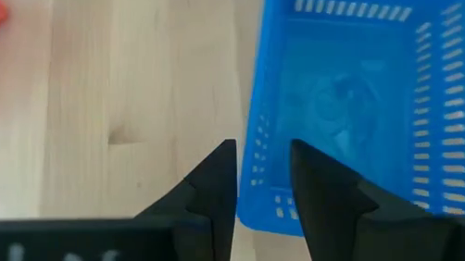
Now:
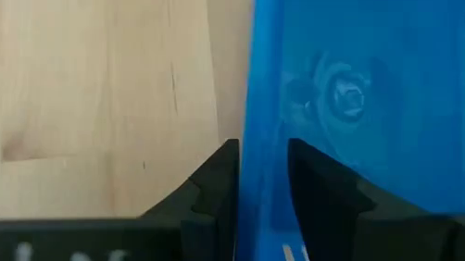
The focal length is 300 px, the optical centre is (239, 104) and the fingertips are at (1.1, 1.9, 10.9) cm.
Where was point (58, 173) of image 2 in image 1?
[143, 152]
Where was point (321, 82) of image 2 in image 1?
[308, 94]
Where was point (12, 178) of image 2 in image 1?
[115, 155]
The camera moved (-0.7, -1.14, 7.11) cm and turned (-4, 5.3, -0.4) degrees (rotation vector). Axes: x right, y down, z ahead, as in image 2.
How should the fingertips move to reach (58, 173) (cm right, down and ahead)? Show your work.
Same point in image 1: (143, 152)
Lens distortion: small
Corrected for the turn = (143, 152) rotated by (4, -5.3, 0.4) degrees = (112, 131)
Parallax in x = 112 - 58 = 54 px
Pixels from centre = 112 - 239 = -127 px
Depth = (focal length · move right - pixels from centre · move ahead) / parallax = (300 · (-0.7) - (-127) · 7.11) / 54 = (-210 - (-902.97)) / 54 = 692.97 / 54 = 12.8 cm
Right of the camera = (x - centre x) · depth / focal length = (58 - 239) · 12.8 / 300 = -7.7 cm
Down from the camera = (y - centre y) · depth / focal length = (173 - 104) · 12.8 / 300 = 2.9 cm
Offset = (right, down, depth) - fingertips = (-7.7, 2.9, 12.8) - (1.1, 1.9, 10.9) = (-8.8, 1.0, 1.9) cm
Between the fingers? no
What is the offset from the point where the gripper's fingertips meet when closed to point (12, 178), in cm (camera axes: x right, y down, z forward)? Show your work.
Same point in image 1: (115, 155)
Lens distortion: small
Corrected for the turn = (115, 155) rotated by (4, -5.3, 0.4) degrees = (82, 134)
Parallax in x = 82 - 12 = 70 px
Pixels from centre = 82 - 239 = -157 px
Depth = (focal length · move right - pixels from centre · move ahead) / parallax = (300 · (-0.7) - (-157) · 7.11) / 70 = (-210 - (-1116.27)) / 70 = 906.27 / 70 = 12.9 cm
Right of the camera ≈ -9.9 cm
Down from the camera ≈ 3.2 cm
Offset = (right, down, depth) - fingertips = (-9.9, 3.2, 12.9) - (1.1, 1.9, 10.9) = (-11.0, 1.3, 2.0) cm
Between the fingers? no
